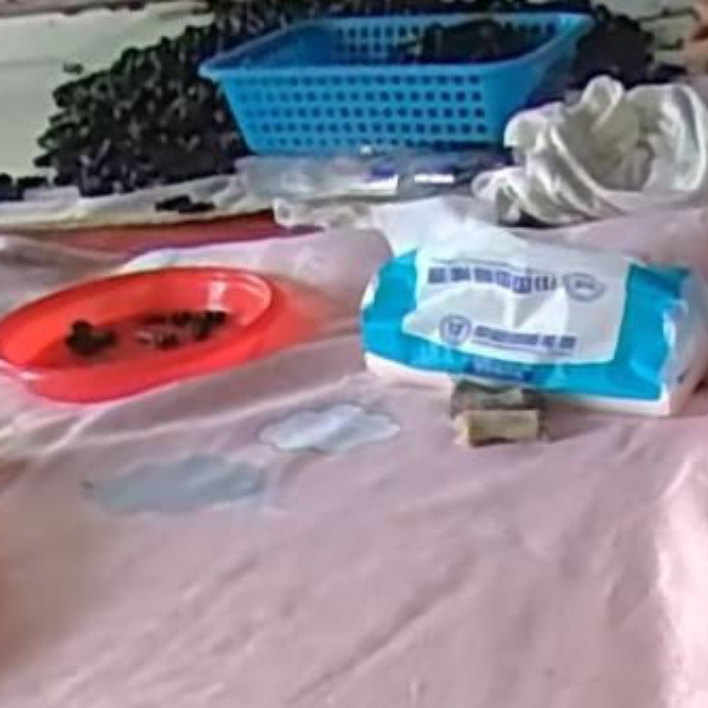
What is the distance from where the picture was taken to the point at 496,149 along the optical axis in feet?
3.143

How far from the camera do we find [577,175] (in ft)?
2.771

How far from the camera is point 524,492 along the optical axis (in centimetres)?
49.2

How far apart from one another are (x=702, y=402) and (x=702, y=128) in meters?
0.414

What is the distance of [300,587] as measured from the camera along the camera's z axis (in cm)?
45.1

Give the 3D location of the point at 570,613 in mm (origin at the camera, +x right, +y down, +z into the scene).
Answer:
(76, 91, 410)

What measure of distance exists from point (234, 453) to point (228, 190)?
499mm

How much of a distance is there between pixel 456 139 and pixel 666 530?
658 mm

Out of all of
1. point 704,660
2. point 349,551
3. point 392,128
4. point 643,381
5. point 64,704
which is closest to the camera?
point 704,660

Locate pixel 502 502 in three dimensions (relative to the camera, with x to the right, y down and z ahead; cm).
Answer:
(6.1, 6.1, 48.6)

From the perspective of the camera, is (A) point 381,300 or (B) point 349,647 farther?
(A) point 381,300

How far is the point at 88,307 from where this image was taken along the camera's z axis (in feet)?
2.513

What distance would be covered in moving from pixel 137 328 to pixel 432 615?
36.4cm

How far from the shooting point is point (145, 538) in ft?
1.644

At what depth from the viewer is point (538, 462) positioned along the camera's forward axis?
20.23 inches

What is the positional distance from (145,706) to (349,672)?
0.070m

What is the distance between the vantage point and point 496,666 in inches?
15.45

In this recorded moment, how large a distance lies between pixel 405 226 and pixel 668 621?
26.8 cm

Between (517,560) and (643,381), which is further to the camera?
(643,381)

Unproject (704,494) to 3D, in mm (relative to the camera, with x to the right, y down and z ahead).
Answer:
(138, 55, 461)

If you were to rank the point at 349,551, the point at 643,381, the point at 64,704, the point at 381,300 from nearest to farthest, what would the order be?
the point at 64,704 < the point at 349,551 < the point at 643,381 < the point at 381,300

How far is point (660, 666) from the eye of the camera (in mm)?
377

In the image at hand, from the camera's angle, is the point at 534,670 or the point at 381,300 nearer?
the point at 534,670
